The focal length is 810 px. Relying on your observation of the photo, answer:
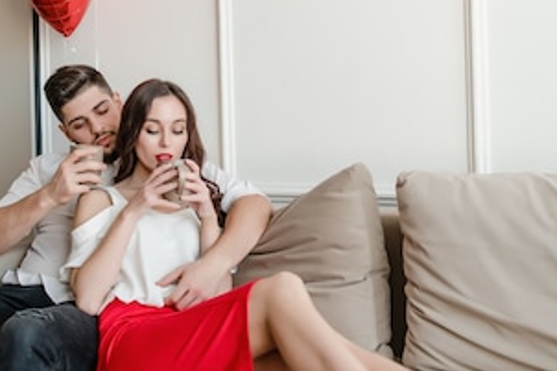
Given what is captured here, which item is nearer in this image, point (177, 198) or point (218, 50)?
point (177, 198)

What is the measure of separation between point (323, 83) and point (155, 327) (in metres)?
1.03

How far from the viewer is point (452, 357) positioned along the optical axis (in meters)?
1.87

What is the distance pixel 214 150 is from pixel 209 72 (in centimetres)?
26

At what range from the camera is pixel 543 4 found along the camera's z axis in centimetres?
219

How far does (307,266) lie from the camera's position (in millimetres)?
2003

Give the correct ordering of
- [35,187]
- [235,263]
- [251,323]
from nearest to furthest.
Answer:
[251,323] → [235,263] → [35,187]

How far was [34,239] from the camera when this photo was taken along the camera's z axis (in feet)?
7.97

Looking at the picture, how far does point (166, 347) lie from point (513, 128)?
3.74ft

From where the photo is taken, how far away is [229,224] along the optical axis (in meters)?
2.07

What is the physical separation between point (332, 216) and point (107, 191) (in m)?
0.58

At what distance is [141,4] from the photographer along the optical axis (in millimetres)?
2796

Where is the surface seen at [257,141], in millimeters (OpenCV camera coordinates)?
(-70, -144, 2620)

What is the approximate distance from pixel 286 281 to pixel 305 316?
3.6 inches

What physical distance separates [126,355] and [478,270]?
80 cm

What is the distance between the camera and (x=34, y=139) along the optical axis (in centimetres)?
302

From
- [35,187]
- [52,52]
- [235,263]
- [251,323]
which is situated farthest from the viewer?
[52,52]

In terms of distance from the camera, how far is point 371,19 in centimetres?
239

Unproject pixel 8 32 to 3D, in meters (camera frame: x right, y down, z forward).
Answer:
(-1.05, -0.59, 3.06)

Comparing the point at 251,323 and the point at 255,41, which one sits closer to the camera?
the point at 251,323

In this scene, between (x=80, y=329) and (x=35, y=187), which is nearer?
(x=80, y=329)

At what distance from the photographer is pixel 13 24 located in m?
3.05

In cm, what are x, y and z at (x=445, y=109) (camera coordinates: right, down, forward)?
(47, -21, 232)
